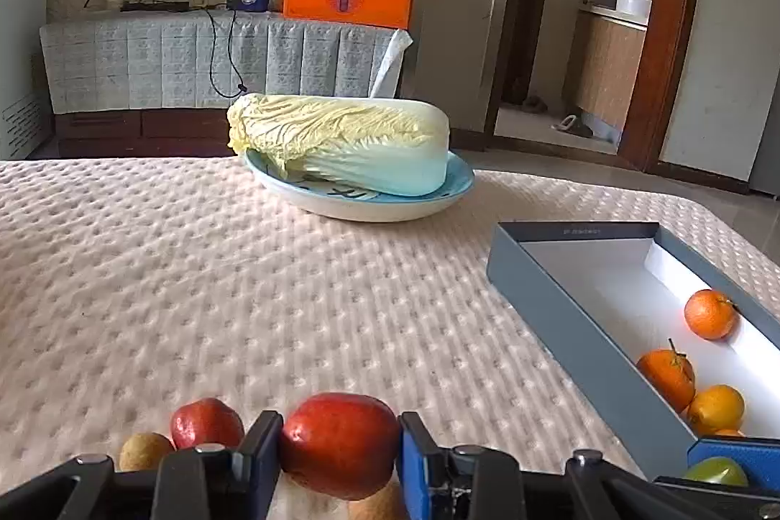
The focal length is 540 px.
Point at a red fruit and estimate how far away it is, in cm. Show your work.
Pixel: (339, 444)
Edges: (284, 426), (395, 459)
Size in pixels = sqrt((395 - 284)^2 + (459 - 426)^2) = 116 px
Physical size ≈ 3.1 cm
Depth = focal length * physical size / size in pixels = 540 * 3.1 / 116 = 14.4 cm
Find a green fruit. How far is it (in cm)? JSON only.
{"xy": [719, 470], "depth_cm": 13.4}
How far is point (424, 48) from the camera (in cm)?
199.2
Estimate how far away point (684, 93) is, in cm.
220.0
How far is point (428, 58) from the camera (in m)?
2.02
